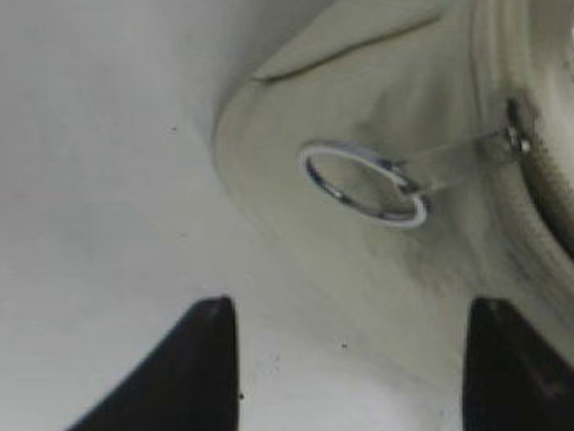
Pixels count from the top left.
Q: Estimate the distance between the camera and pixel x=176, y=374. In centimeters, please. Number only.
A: 9.5
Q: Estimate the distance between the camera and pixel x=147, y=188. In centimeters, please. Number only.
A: 27.8
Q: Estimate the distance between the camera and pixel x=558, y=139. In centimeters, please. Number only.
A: 15.2
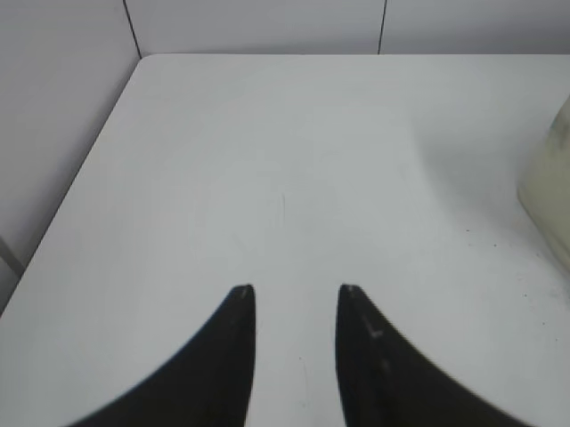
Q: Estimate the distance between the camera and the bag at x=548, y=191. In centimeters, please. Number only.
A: 41.4
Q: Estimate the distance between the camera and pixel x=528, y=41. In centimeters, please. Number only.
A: 73.1
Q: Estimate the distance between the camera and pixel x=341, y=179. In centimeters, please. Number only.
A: 50.7
